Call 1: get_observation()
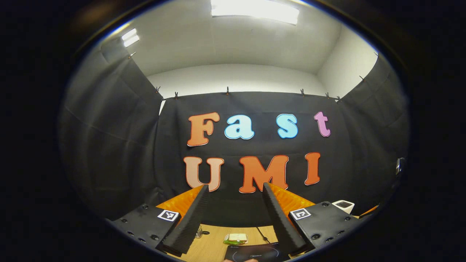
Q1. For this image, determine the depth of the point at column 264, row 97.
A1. Approx. 34.6 inches.

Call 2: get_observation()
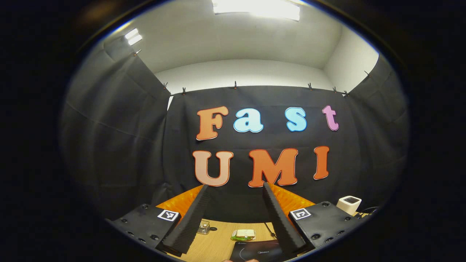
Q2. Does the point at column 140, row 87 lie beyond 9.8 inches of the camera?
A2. Yes.

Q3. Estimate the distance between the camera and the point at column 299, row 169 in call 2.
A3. Approx. 23.8 inches.

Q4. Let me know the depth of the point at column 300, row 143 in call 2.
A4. Approx. 26.0 inches.

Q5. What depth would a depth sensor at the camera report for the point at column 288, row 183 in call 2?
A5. Approx. 23.2 inches.

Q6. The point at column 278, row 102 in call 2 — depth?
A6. Approx. 31.3 inches.

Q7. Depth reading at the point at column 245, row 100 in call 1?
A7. Approx. 35.0 inches.

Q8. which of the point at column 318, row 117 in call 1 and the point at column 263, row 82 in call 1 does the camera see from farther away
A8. The point at column 263, row 82 in call 1.

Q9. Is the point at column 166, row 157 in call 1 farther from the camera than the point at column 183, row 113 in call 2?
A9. No.

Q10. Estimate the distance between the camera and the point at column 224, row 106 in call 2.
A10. Approx. 34.2 inches.

